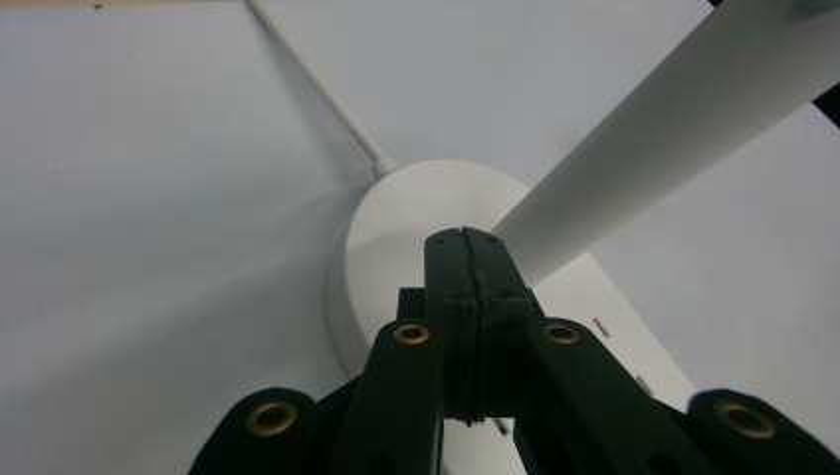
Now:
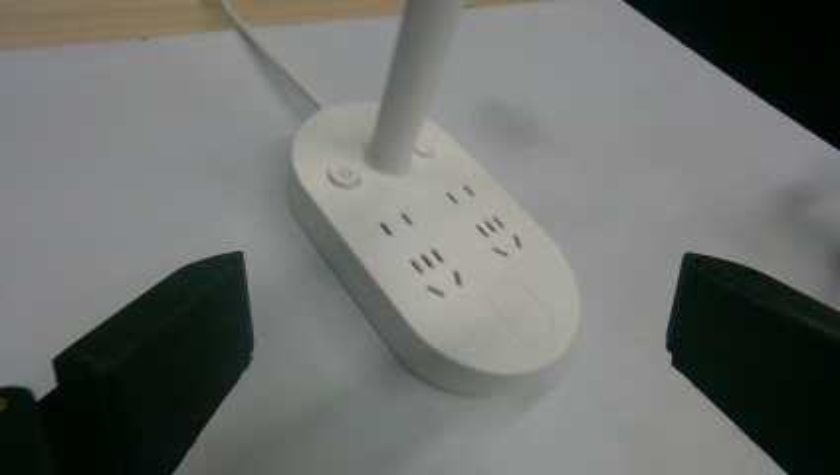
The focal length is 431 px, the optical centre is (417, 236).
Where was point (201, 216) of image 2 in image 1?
[185, 362]
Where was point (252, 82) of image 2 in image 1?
[269, 95]
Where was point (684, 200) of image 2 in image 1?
[802, 291]
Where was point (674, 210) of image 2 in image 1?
[795, 307]
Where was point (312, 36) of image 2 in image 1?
[352, 20]
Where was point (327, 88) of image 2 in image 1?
[377, 109]
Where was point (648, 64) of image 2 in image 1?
hidden
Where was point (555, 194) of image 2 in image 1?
[669, 289]
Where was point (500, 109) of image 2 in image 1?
hidden
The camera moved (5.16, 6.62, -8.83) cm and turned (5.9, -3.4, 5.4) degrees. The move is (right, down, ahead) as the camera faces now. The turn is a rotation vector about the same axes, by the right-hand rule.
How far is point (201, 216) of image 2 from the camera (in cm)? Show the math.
Same point in image 1: (185, 362)
Lens distortion: small
Corrected for the turn = (185, 362) rotated by (-5.9, 3.4, -5.4) degrees = (224, 428)
Parallax in y = 428 - 216 = 212 px
Pixels from centre = 428 - 236 = 192 px
Depth = (focal length * move down - pixels from centre * move ahead) / parallax = (431 * 6.62 - 192 * (-8.83)) / 212 = (2853.22 - (-1695.36)) / 212 = 4548.58 / 212 = 21.5 cm
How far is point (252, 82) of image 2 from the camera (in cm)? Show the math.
Same point in image 1: (269, 95)
Lens distortion: small
Corrected for the turn = (269, 95) rotated by (-5.9, 3.4, -5.4) degrees = (291, 157)
Parallax in y = 157 - 82 = 75 px
Pixels from centre = 157 - 236 = -79 px
Depth = (focal length * move down - pixels from centre * move ahead) / parallax = (431 * 6.62 - (-79) * (-8.83)) / 75 = (2853.22 - 697.57) / 75 = 2155.65 / 75 = 28.7 cm
